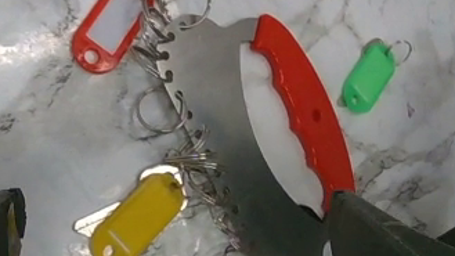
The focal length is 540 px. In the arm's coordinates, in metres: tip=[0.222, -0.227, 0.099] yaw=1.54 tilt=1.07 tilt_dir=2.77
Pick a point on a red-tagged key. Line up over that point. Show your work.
Red-tagged key: at (103, 39)
Going straight down, the gripper lands at: (71, 198)
Error right in the picture ~ 0.012 m
Error up in the picture ~ 0.067 m
Picture right, in the arm's axes = (cos(yaw), sin(yaw)) = (cos(1.54), sin(1.54)) = (0.031, 1.000)
Picture up, in the arm's axes = (-sin(yaw), cos(yaw)) = (-1.000, 0.031)
Move = error right * picture right + error up * picture up = 0.012 * (0.031, 1.000) + 0.067 * (-1.000, 0.031) = (-0.067, 0.014) m
Goal = tip + move = (0.222, -0.227) + (-0.067, 0.014) = (0.155, -0.213) m
Distance to move = sqrt((-0.067)**2 + 0.014**2) = 0.068 m
Lined up already (within 0.02 m)? 0.068 >= 0.02, so no
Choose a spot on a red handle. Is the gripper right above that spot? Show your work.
Red handle: at (299, 87)
Going straight down, the gripper lands at: (71, 198)
Error right in the picture ~ 0.117 m
Error up in the picture ~ 0.056 m
Picture right, in the arm's axes = (cos(yaw), sin(yaw)) = (cos(1.54), sin(1.54)) = (0.031, 1.000)
Picture up, in the arm's axes = (-sin(yaw), cos(yaw)) = (-1.000, 0.031)
Move = error right * picture right + error up * picture up = 0.117 * (0.031, 1.000) + 0.056 * (-1.000, 0.031) = (-0.052, 0.119) m
Goal = tip + move = (0.222, -0.227) + (-0.052, 0.119) = (0.170, -0.108) m
Distance to move = sqrt((-0.052)**2 + 0.119**2) = 0.130 m
Lined up (within 0.02 m)? 0.130 >= 0.02, so no
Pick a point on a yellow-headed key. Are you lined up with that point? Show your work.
Yellow-headed key: at (121, 238)
Going straight down, the gripper lands at: (71, 198)
Error right in the picture ~ 0.021 m
Error up in the picture ~ -0.017 m
Picture right, in the arm's axes = (cos(yaw), sin(yaw)) = (cos(1.54), sin(1.54)) = (0.031, 1.000)
Picture up, in the arm's axes = (-sin(yaw), cos(yaw)) = (-1.000, 0.031)
Move = error right * picture right + error up * picture up = 0.021 * (0.031, 1.000) + (-0.017) * (-1.000, 0.031) = (0.018, 0.020) m
Goal = tip + move = (0.222, -0.227) + (0.018, 0.020) = (0.240, -0.207) m
Distance to move = sqrt(0.018**2 + 0.020**2) = 0.027 m
Lined up (within 0.02 m)? 0.027 >= 0.02, so no
